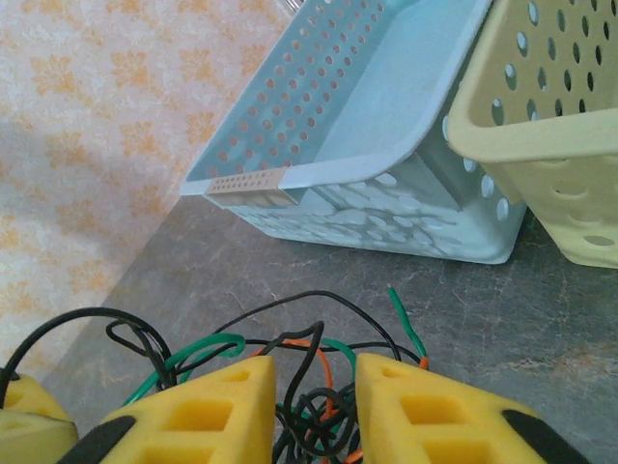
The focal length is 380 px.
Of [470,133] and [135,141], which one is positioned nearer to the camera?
[470,133]

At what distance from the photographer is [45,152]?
0.501 m

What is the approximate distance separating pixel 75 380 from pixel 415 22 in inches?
21.17

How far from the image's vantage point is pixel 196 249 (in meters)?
0.411

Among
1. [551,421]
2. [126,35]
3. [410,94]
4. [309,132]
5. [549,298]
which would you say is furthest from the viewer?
[126,35]

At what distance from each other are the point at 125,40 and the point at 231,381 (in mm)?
580

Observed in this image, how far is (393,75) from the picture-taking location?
12.33 inches

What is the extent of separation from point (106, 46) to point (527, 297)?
58.1 cm

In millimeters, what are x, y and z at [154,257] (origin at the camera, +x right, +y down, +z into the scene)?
(-208, 38, 495)

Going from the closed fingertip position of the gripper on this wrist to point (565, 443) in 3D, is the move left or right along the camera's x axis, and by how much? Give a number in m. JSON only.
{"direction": "right", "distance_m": 0.038}

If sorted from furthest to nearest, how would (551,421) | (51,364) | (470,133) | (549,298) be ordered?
(51,364) > (549,298) > (551,421) > (470,133)

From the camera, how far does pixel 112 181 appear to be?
0.549 metres

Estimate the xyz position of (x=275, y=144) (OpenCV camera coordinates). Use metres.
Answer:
(-0.030, -0.068, 0.305)

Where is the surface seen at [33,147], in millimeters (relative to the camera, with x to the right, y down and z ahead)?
(-369, -107, 493)

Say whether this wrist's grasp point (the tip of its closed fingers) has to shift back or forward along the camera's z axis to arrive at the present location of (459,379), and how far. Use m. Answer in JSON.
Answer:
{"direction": "forward", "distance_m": 0.053}

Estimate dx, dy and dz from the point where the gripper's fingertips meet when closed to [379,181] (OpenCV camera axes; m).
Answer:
(0.021, -0.051, 0.029)

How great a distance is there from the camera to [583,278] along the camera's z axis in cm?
13.6

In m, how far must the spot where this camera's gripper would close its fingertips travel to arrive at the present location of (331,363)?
0.107

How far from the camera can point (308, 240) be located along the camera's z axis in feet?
0.842

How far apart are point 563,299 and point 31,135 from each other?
598mm

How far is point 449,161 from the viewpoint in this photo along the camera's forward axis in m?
0.116

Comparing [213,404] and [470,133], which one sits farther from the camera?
[470,133]

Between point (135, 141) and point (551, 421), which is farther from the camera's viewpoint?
point (135, 141)

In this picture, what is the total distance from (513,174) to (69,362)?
1.933ft

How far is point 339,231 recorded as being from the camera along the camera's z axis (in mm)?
203

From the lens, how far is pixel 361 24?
1.161 ft

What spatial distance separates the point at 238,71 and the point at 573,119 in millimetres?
598
